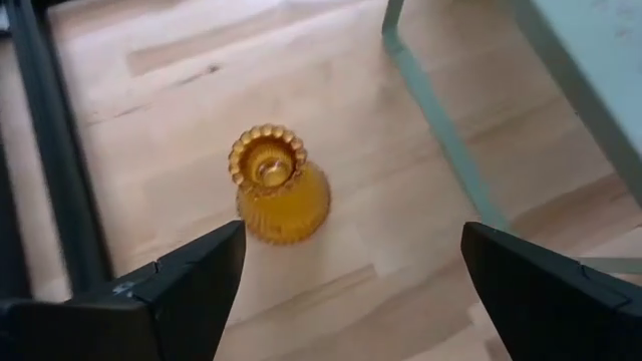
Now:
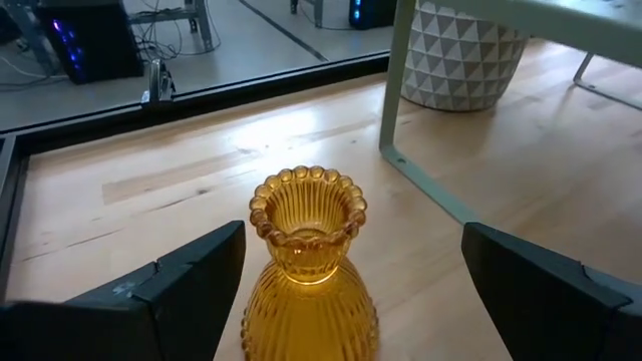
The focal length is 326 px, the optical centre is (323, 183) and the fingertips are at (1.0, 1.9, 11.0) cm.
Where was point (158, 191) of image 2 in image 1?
[176, 64]
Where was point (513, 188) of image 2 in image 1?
[494, 92]
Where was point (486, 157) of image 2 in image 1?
[484, 52]
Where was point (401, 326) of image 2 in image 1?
[355, 207]
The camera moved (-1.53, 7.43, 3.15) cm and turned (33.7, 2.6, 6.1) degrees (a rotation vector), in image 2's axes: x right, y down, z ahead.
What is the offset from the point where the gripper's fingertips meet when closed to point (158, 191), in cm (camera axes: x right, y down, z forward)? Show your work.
In image 1: (176, 64)
Lens distortion: small
Corrected for the turn = (176, 64) rotated by (-33.7, -2.6, -6.1) degrees = (159, 279)
Disparity in y = 279 - 191 = 88 px
Pixels from centre = 279 - 183 = 96 px
Depth = (focal length * move down - pixels from centre * move ahead) / disparity = (326 * 7.43 - 96 * 3.15) / 88 = (2422.18 - 302.4) / 88 = 2119.78 / 88 = 24.1 cm
Right of the camera = (x - centre x) * depth / focal length = (158 - 323) * 24.1 / 326 = -12.2 cm
Down from the camera = (y - centre y) * depth / focal length = (191 - 183) * 24.1 / 326 = 0.6 cm
Offset = (right, down, depth) - fingertips = (-12.2, 0.6, 24.1) - (1.0, 1.9, 11.0) = (-13.2, -1.3, 13.1) cm
Is that point where the fingertips would close? no
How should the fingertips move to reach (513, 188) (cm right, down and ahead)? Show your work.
In image 1: (494, 92)
Lens distortion: small
Corrected for the turn = (494, 92) rotated by (-33.7, -2.6, -6.1) degrees = (475, 272)
Disparity in y = 272 - 188 = 84 px
Pixels from centre = 272 - 183 = 89 px
Depth = (focal length * move down - pixels from centre * move ahead) / disparity = (326 * 7.43 - 89 * 3.15) / 84 = (2422.18 - 280.35) / 84 = 2141.83 / 84 = 25.5 cm
Right of the camera = (x - centre x) * depth / focal length = (513 - 323) * 25.5 / 326 = 14.9 cm
Down from the camera = (y - centre y) * depth / focal length = (188 - 183) * 25.5 / 326 = 0.4 cm
Offset = (right, down, depth) - fingertips = (14.9, 0.4, 25.5) - (1.0, 1.9, 11.0) = (13.9, -1.5, 14.5) cm
Is that point where the fingertips would close? no
